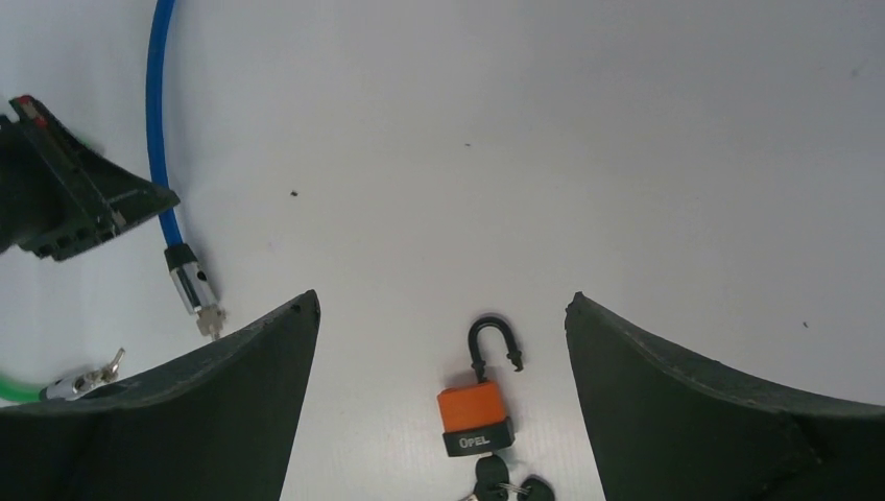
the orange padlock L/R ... Right.
